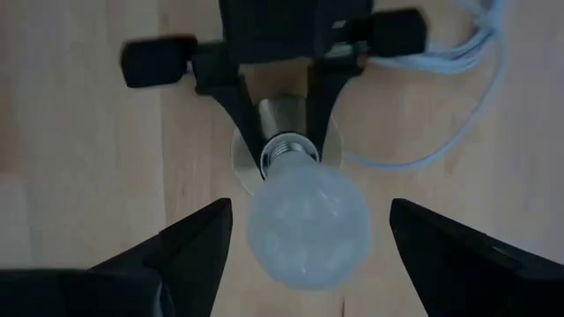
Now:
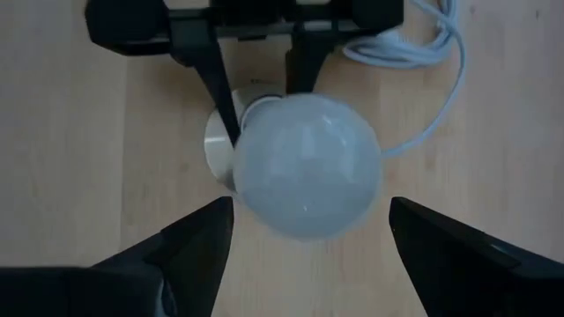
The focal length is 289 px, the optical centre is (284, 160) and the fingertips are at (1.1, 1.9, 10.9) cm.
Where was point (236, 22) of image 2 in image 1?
[253, 62]
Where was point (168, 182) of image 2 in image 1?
[202, 181]
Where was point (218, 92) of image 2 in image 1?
[242, 120]
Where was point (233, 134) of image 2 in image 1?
[255, 153]
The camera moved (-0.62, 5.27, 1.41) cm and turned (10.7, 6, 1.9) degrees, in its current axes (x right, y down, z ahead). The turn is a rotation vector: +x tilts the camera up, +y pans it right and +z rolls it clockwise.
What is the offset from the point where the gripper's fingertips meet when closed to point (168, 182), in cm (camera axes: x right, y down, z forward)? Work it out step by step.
In image 1: (202, 181)
Lens distortion: small
With the camera's turn undone = (202, 181) rotated by (-10.7, -6, -1.9) degrees = (166, 242)
Parallax in y = 242 - 182 = 60 px
Pixels from centre = 242 - 160 = 82 px
Depth = (focal length × move down - pixels from centre × move ahead) / parallax = (289 × 5.27 - 82 × 1.41) / 60 = (1523.03 - 115.62) / 60 = 1407.41 / 60 = 23.5 cm
Right of the camera = (x - centre x) × depth / focal length = (168 - 284) × 23.5 / 289 = -9.4 cm
Down from the camera = (y - centre y) × depth / focal length = (182 - 160) × 23.5 / 289 = 1.8 cm
Offset = (right, down, depth) - fingertips = (-9.4, 1.8, 23.5) - (1.1, 1.9, 10.9) = (-10.5, -0.1, 12.6) cm
Between the fingers? no
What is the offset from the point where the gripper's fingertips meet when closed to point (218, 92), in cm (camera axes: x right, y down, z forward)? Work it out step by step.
In image 1: (242, 120)
Lens distortion: small
With the camera's turn undone = (242, 120) rotated by (-10.7, -6, -1.9) degrees = (210, 176)
Parallax in y = 176 - 92 = 84 px
Pixels from centre = 176 - 160 = 16 px
Depth = (focal length × move down - pixels from centre × move ahead) / parallax = (289 × 5.27 - 16 × 1.41) / 84 = (1523.03 - 22.56) / 84 = 1500.47 / 84 = 17.9 cm
Right of the camera = (x - centre x) × depth / focal length = (218 - 284) × 17.9 / 289 = -4.1 cm
Down from the camera = (y - centre y) × depth / focal length = (92 - 160) × 17.9 / 289 = -4.2 cm
Offset = (right, down, depth) - fingertips = (-4.1, -4.2, 17.9) - (1.1, 1.9, 10.9) = (-5.2, -6.1, 7.0) cm
Between the fingers? no
